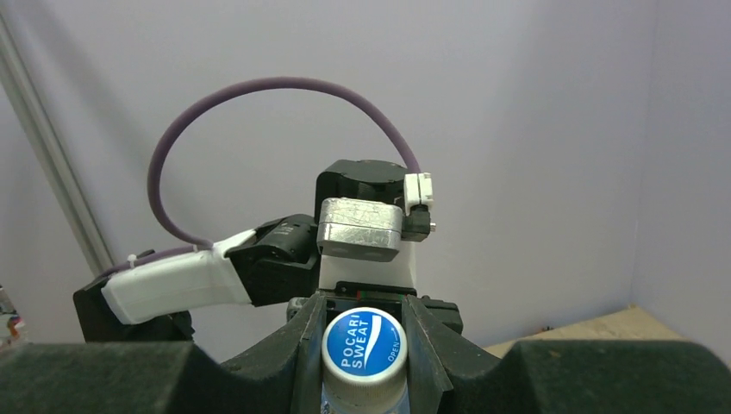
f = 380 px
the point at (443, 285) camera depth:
31.0 in
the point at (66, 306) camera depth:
32.4 in
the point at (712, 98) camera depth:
23.7 in
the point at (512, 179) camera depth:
28.9 in
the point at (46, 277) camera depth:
31.3 in
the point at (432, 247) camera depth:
29.9 in
